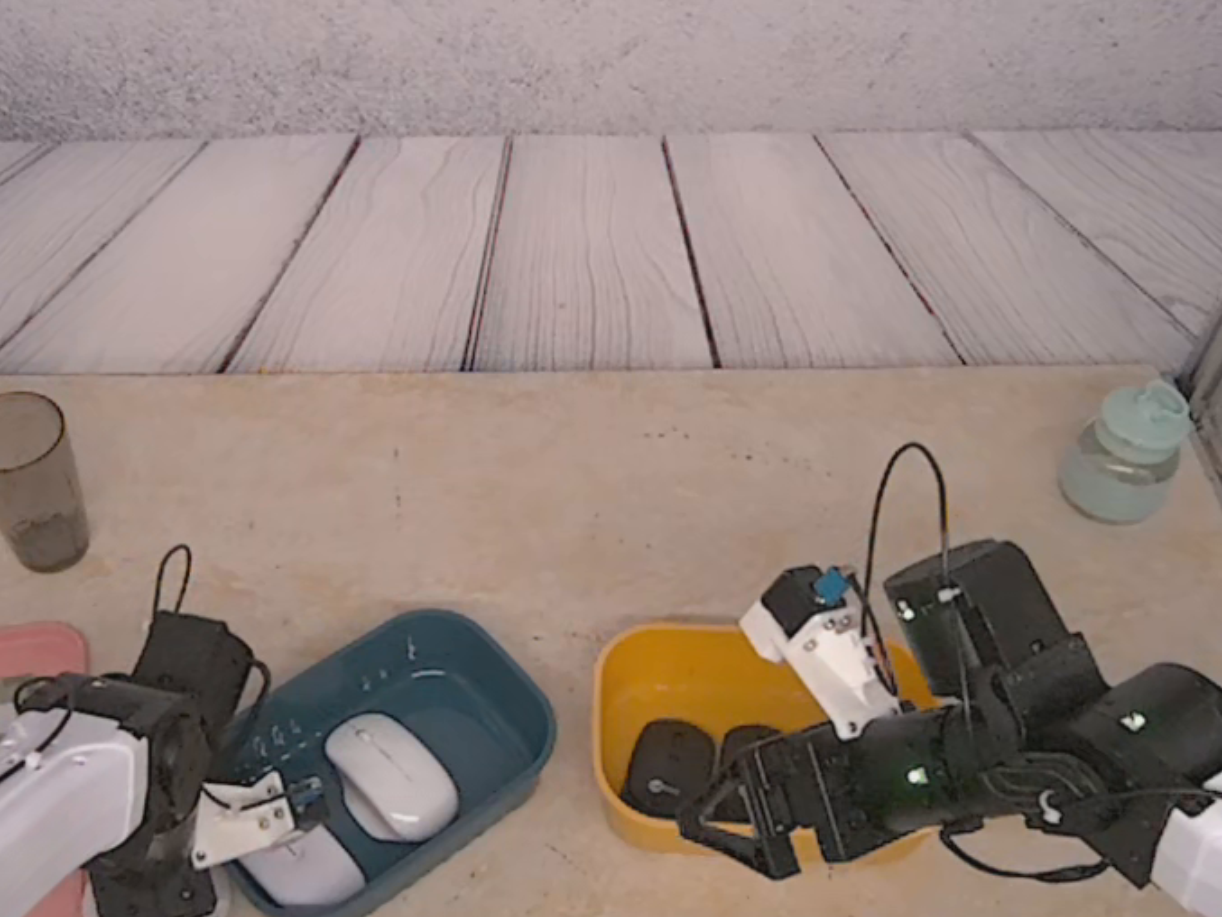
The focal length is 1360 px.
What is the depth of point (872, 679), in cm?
70.5
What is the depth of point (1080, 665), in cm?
61.4
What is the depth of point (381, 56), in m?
1.038
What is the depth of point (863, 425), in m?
1.212
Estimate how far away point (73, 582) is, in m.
1.109
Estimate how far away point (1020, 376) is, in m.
1.258
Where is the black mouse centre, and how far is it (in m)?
(670, 764), 0.960 m
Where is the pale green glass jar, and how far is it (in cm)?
(1114, 472), 109.1 cm
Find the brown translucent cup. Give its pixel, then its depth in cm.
(11, 446), 102.5 cm
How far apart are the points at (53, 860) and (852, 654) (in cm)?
40.1
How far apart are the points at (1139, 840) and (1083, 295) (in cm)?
78.0
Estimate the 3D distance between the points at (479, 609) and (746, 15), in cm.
49.2
